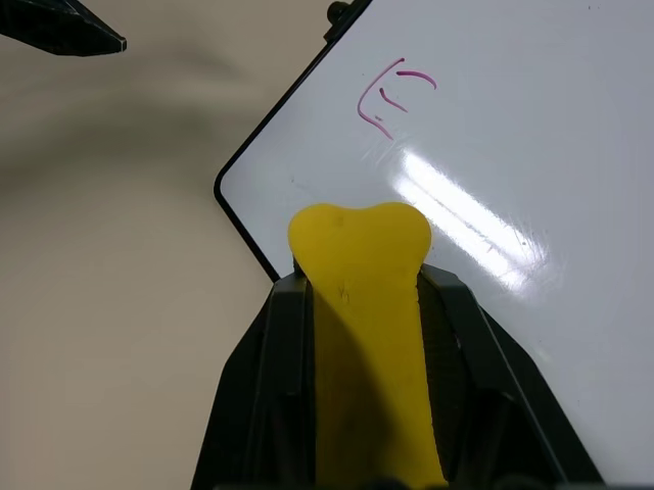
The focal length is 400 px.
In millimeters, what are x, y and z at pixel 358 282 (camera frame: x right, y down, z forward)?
(8, 8, 91)

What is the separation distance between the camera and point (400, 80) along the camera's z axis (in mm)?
187

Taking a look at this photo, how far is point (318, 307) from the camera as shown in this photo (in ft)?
0.294

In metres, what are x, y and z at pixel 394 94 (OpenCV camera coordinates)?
(0.034, -0.070, 0.187)

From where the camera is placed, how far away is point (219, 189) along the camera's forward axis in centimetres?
23.1

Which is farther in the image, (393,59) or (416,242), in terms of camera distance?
(393,59)

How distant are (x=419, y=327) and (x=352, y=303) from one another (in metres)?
0.016

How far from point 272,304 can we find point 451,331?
34 mm

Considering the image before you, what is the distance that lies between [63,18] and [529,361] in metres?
0.210

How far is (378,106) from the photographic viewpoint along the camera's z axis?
190 millimetres

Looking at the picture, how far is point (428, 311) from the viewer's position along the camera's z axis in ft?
0.281

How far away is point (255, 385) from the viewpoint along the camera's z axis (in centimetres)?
6.3

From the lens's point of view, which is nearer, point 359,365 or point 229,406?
point 229,406

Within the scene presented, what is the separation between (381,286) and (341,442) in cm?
3.4

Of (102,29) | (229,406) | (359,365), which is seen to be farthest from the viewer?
(102,29)

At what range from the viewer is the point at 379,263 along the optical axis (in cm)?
9.3

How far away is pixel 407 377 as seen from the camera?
8.4cm

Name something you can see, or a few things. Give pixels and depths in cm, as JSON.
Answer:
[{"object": "eraser", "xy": [360, 306], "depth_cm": 8.9}]
